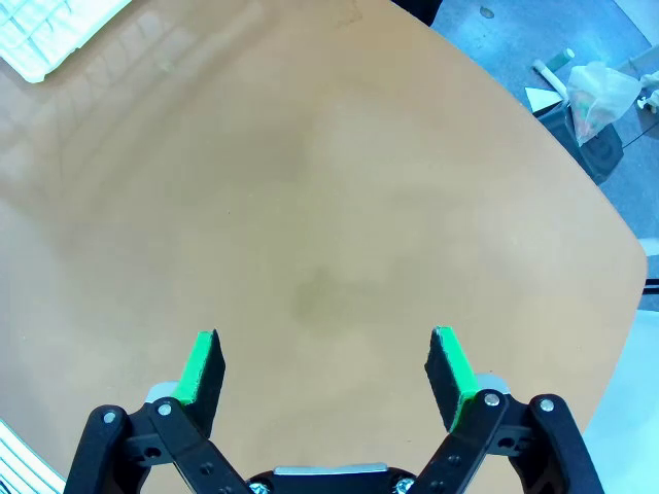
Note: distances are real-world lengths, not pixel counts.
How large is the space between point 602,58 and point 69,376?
2.372m

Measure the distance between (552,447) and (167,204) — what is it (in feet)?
0.999

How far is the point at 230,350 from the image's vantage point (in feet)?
0.941

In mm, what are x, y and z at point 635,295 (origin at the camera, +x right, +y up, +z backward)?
(402, -55, -370)

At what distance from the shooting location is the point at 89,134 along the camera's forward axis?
284 mm

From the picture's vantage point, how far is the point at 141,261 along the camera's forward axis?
282mm

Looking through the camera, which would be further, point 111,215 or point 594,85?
point 594,85

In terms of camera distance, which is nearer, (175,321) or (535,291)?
(175,321)

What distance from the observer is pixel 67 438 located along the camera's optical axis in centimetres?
24.9

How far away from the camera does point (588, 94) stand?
946 mm

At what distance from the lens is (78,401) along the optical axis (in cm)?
25.7

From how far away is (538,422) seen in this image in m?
0.085

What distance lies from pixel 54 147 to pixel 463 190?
0.398m

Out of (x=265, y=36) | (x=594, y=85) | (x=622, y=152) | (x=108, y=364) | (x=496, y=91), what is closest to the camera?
(x=108, y=364)

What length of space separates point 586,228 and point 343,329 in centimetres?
30.8

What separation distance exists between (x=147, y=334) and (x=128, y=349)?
2.3 cm

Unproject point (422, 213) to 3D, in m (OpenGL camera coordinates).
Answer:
(0.083, 0.037, -0.327)

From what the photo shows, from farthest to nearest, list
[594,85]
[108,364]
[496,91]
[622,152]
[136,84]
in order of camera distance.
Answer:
1. [622,152]
2. [594,85]
3. [496,91]
4. [136,84]
5. [108,364]

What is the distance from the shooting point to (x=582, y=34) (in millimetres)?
1419

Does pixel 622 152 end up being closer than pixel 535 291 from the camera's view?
No

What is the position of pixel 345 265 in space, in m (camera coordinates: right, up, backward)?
(0.013, -0.009, -0.310)

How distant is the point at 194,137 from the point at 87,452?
0.282m

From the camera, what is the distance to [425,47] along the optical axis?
352mm
